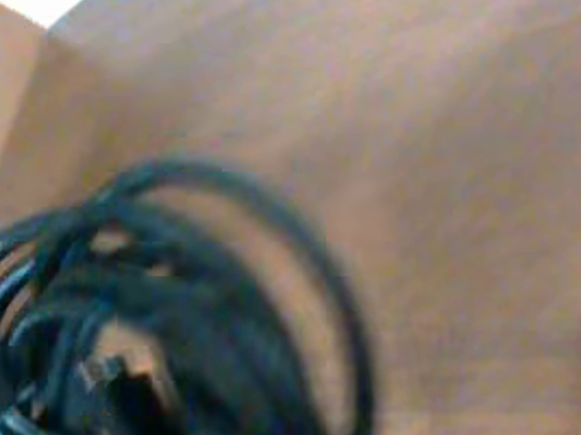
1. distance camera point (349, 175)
It's about 0.326 m away.
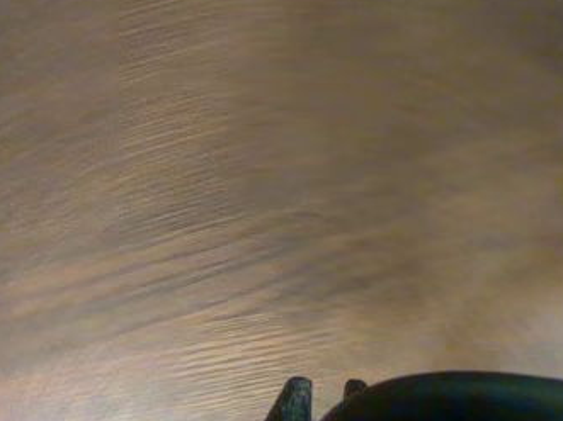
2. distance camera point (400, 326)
It's about 0.194 m away.
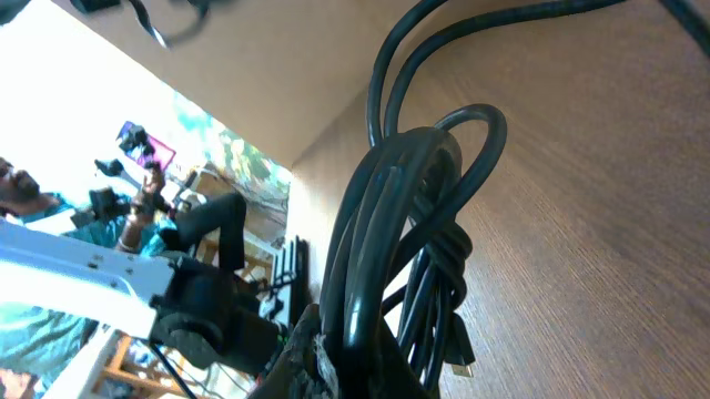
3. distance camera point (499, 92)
It's about 0.430 m away.
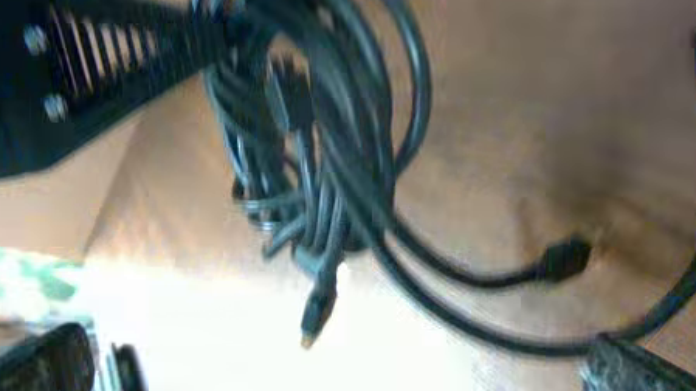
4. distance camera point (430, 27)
It's about 0.317 m away.
